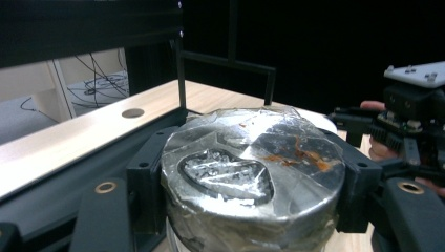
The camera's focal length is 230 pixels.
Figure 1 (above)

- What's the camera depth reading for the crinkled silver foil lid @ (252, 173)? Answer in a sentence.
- The crinkled silver foil lid @ (252, 173) sits about 72 millimeters away.
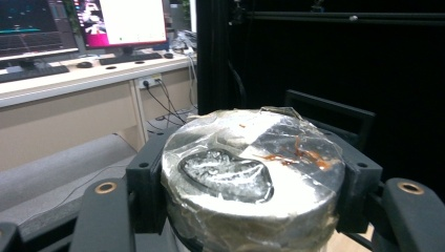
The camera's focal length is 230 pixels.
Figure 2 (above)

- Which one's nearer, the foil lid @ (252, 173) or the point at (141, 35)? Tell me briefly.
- The foil lid @ (252, 173), I think.
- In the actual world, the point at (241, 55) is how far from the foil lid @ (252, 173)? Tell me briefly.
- Close to 1357 millimeters.
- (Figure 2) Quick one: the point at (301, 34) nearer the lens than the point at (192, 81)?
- yes
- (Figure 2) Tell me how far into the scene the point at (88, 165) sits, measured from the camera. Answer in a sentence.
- The point at (88, 165) sits about 1742 millimeters away.
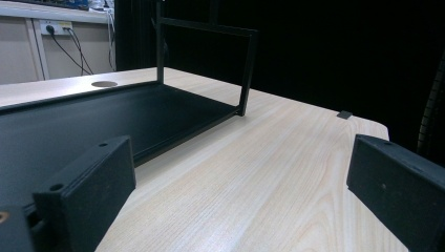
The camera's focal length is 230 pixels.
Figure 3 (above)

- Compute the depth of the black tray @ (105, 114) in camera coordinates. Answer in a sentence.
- I'd estimate 306 millimeters.
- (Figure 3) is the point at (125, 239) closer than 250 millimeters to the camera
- yes
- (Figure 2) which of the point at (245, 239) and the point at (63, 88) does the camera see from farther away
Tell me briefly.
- the point at (63, 88)
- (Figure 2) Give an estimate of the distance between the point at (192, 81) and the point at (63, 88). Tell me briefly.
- Looks like 849 millimeters.
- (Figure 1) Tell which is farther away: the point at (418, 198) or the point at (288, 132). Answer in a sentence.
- I'd go with the point at (288, 132).
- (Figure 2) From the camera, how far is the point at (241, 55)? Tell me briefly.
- About 1352 millimeters from the camera.
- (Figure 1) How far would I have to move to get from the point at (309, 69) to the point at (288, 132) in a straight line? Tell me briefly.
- Looks like 1080 millimeters.
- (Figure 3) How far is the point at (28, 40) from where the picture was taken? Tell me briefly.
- Approximately 1238 millimeters.
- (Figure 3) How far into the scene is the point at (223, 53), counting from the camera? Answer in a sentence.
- I'd say 1214 millimeters.
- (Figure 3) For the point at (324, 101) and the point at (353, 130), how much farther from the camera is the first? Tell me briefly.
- 645 millimeters farther.
